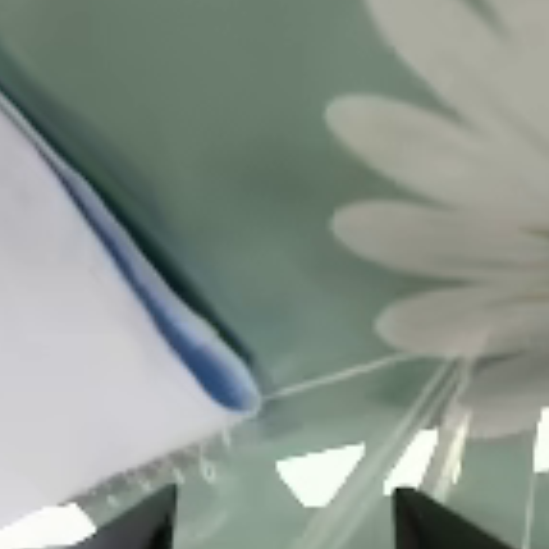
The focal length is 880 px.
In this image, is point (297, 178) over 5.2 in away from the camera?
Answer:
yep
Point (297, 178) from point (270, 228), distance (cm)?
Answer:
1.5 cm
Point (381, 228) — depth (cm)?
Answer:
16.4 cm
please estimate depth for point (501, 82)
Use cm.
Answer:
13.7 cm
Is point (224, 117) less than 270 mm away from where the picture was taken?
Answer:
yep
